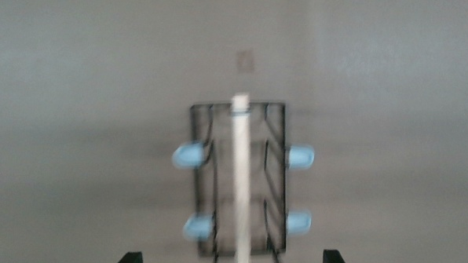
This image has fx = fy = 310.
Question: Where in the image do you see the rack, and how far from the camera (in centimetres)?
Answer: [239, 177], 27.2 centimetres

